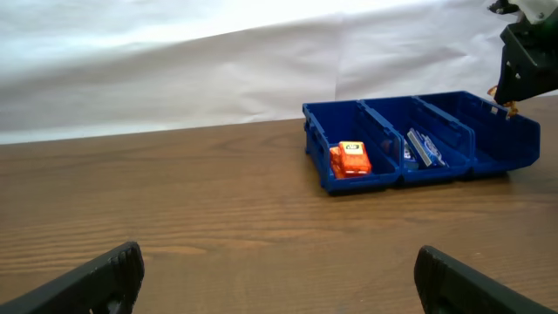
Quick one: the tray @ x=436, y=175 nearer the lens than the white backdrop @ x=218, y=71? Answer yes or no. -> Yes
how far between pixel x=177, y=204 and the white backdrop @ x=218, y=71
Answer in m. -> 0.289
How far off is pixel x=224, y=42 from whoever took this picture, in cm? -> 53.3
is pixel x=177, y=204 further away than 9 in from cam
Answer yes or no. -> Yes
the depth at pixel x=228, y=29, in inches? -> 20.6
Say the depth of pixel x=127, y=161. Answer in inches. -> 19.9
